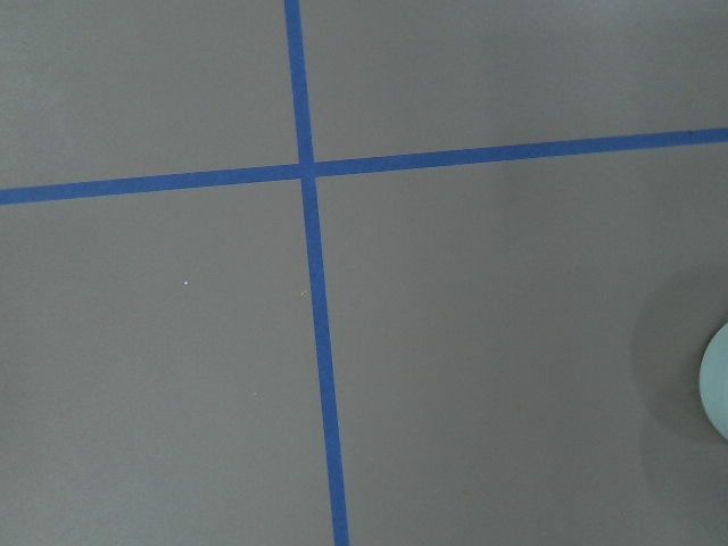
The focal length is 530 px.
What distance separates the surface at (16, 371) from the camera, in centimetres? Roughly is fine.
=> Its depth is about 34 cm.
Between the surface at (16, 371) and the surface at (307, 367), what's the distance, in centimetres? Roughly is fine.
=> Just about 19 cm.
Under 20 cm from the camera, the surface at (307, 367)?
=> No
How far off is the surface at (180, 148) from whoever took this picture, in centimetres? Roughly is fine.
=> The camera is 35 cm from the surface at (180, 148).
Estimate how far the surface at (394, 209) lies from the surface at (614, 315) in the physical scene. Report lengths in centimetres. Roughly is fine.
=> Close to 17 cm.
